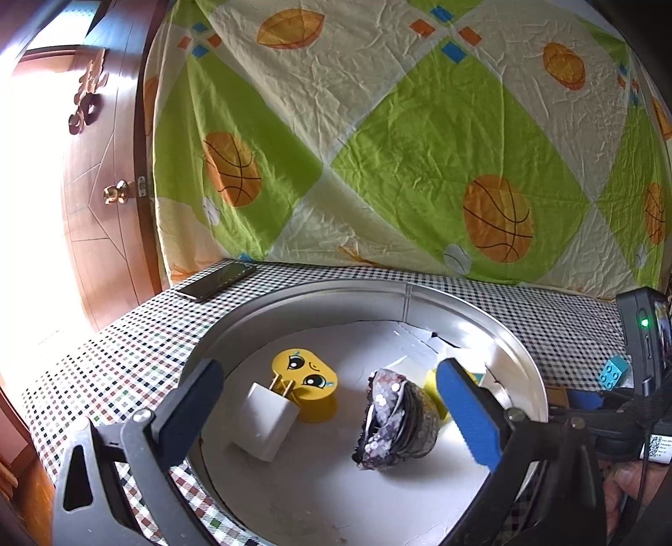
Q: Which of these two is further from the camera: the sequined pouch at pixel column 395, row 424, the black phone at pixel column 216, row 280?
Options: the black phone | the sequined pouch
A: the black phone
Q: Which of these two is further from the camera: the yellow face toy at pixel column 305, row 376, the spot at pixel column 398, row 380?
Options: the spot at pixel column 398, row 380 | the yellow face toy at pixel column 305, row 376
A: the yellow face toy at pixel column 305, row 376
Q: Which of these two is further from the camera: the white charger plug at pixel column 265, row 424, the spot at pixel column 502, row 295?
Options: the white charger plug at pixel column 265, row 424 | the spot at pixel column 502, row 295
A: the spot at pixel column 502, row 295
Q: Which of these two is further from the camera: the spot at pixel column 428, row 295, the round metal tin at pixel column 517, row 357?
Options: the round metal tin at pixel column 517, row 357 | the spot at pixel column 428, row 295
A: the spot at pixel column 428, row 295
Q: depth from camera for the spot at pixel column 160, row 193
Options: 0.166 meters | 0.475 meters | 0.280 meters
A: 0.475 meters
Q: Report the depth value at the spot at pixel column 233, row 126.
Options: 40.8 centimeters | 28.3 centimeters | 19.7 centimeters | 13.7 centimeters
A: 40.8 centimeters
